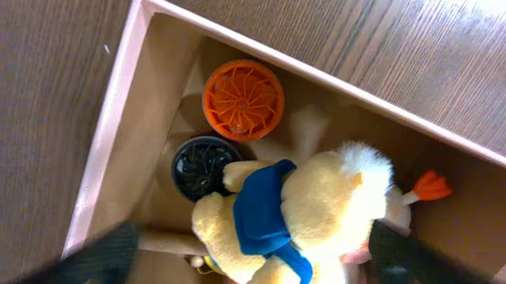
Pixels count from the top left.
Sorting the orange disc at x=243, y=99 and the toy at x=277, y=231 by pixel row counted from the top, smallest first, which ends up first in the list: the orange disc at x=243, y=99 or the toy at x=277, y=231?
Answer:
the orange disc
If the photo is revealed on screen with a downward wipe, which of the toy at x=277, y=231 or the orange disc at x=243, y=99 shows up first?
Answer:
the orange disc
